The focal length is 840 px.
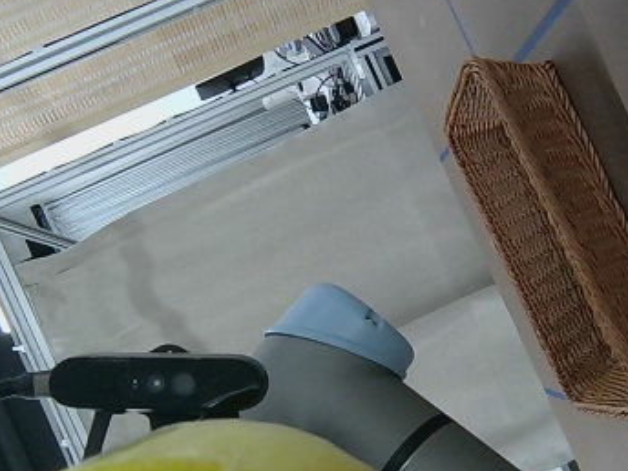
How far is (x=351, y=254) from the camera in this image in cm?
187.2

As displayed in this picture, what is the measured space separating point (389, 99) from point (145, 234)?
0.622 metres

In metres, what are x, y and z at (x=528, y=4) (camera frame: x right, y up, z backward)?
(0.183, 0.196, -0.722)

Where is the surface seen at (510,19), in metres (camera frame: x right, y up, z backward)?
(0.180, 0.198, -0.778)

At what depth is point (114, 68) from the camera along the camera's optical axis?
184.0 centimetres

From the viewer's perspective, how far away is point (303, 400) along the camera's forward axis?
458 millimetres

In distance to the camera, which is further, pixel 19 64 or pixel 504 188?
pixel 19 64

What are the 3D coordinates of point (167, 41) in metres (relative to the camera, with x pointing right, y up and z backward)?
(-0.309, 0.409, -1.834)

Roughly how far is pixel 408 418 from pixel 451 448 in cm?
2.8

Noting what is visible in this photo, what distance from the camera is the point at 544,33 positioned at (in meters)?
0.713

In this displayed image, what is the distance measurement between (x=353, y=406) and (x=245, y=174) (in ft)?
4.821

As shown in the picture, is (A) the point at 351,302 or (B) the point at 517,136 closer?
(A) the point at 351,302

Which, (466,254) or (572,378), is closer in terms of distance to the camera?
(572,378)

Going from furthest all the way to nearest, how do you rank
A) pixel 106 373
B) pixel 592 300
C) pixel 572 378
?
pixel 572 378, pixel 592 300, pixel 106 373

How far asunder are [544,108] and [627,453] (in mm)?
498

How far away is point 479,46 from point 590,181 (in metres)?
0.254

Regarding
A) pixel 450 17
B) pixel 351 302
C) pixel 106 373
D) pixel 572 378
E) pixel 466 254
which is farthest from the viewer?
pixel 466 254

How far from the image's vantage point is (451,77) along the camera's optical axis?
1044 mm

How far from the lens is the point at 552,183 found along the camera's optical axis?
68.3 cm

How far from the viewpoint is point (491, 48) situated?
0.855 metres

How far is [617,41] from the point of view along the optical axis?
592mm

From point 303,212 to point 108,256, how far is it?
45.1cm

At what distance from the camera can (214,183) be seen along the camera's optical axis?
1902mm
